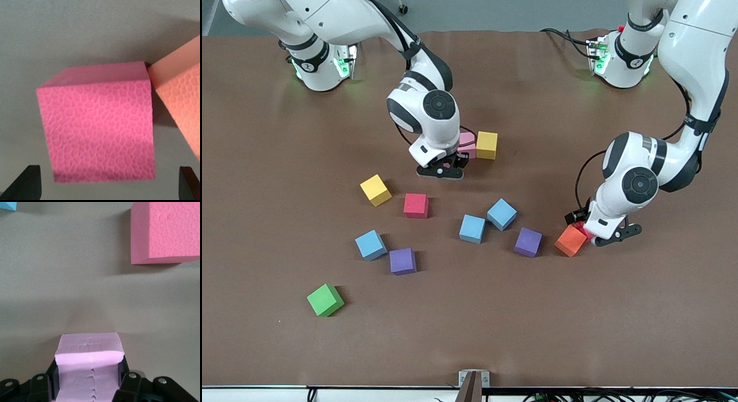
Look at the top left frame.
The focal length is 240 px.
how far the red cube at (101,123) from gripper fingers Around 5.9 centimeters
